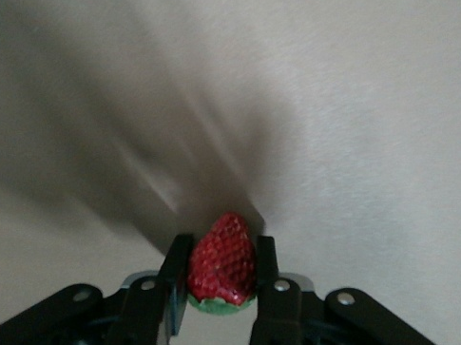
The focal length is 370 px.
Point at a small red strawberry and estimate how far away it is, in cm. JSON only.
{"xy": [221, 260], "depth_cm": 13.4}
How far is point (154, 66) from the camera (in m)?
0.131
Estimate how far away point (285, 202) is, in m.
0.156
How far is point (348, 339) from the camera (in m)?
0.102
